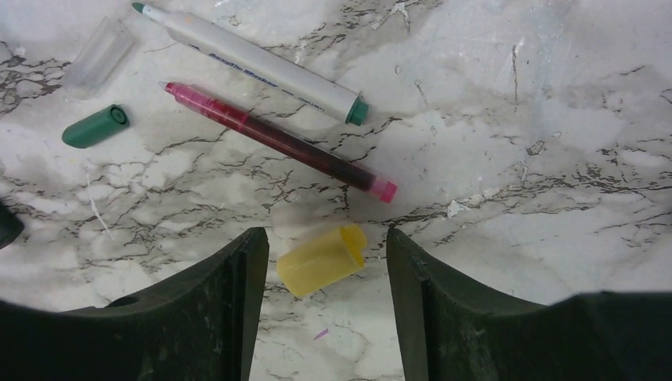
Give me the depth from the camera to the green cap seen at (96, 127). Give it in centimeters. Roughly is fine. I'd say 17 cm.
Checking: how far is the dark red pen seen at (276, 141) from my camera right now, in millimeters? 157 mm or so.
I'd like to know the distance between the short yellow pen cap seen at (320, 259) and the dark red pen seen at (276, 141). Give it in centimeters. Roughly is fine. 6 cm
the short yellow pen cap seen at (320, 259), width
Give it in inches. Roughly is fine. roughly 1 in
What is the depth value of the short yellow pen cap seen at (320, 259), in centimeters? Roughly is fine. The depth is 16 cm.
